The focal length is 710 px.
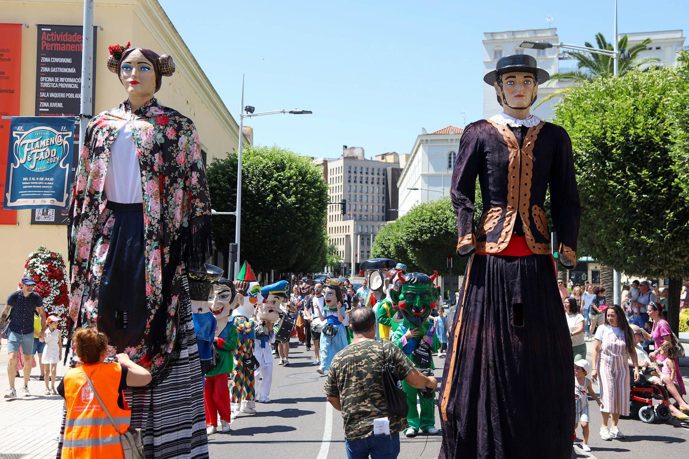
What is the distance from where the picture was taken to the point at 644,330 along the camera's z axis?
14375mm

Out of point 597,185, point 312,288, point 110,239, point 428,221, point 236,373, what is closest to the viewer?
point 110,239

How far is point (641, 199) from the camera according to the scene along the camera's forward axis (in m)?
14.9

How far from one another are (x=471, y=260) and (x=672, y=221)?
11.8 metres

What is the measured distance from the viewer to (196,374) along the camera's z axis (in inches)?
157

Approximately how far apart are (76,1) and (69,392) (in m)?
24.3

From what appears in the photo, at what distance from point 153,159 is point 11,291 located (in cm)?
2326

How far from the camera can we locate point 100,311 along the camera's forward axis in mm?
3730

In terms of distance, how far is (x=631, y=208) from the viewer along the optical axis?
15211 mm

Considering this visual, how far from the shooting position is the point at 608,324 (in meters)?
9.62

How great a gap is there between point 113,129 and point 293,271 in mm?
45582

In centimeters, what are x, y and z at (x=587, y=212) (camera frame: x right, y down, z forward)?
(577, -39, 1683)

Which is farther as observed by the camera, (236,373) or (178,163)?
(236,373)

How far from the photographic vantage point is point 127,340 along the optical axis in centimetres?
379

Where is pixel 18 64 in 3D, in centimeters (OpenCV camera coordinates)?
(-1122, -567, 2445)

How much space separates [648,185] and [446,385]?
40.0 ft

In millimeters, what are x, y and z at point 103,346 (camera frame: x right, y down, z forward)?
(-1297, 629, 3828)

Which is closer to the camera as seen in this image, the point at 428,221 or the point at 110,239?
the point at 110,239

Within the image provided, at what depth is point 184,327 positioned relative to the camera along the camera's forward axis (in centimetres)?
397

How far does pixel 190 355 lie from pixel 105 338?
1.55 feet

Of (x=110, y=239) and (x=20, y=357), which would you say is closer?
(x=110, y=239)

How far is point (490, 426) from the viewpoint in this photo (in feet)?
13.0

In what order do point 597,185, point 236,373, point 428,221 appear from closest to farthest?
point 236,373
point 597,185
point 428,221
